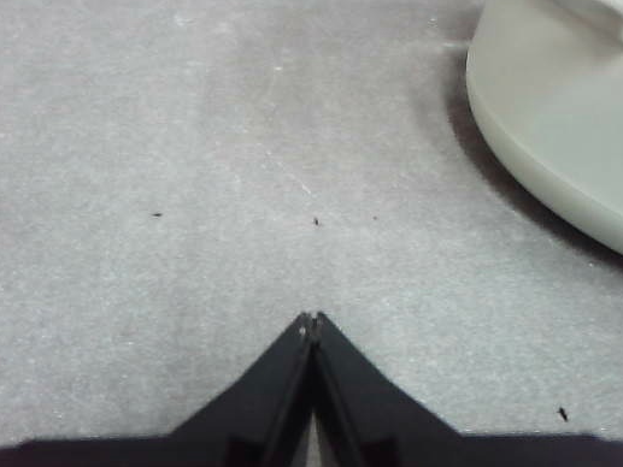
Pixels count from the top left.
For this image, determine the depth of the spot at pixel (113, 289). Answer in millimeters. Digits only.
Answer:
217
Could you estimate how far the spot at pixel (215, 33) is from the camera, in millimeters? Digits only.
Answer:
365
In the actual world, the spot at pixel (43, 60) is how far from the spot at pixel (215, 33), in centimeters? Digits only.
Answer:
10.7
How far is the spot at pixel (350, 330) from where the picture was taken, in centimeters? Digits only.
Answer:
21.4
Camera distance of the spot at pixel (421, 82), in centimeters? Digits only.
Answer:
34.4
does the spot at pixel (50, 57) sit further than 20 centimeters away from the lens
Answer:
yes
